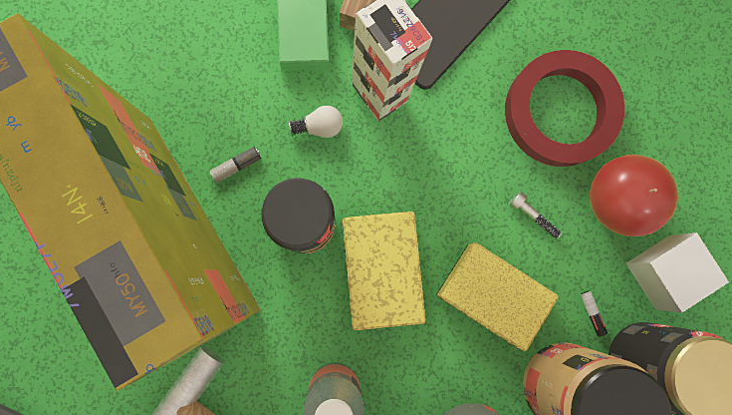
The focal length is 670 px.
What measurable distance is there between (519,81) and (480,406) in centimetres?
31.5

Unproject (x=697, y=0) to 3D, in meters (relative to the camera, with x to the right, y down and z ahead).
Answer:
(0.346, -0.216, 0.697)

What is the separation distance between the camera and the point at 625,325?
26.09 inches

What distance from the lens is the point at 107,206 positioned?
1.237 ft

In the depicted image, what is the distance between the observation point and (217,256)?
57.9 centimetres

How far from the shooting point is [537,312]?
2.057 ft

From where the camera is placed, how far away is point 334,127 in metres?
0.642

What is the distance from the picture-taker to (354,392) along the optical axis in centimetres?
54.0

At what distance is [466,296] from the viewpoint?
62.6cm

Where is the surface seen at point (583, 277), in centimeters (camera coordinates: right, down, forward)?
(21.5, 7.0, 66.5)

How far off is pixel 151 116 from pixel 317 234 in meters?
0.244

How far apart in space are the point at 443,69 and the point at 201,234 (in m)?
0.291

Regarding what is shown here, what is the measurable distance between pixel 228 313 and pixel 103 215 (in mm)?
138

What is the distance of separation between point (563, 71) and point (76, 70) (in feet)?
1.487

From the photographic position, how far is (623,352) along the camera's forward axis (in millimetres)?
621

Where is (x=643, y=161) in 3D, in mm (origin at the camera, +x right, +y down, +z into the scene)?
(256, -43, 617)

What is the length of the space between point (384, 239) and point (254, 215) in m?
0.132

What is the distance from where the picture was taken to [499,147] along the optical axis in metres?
0.674
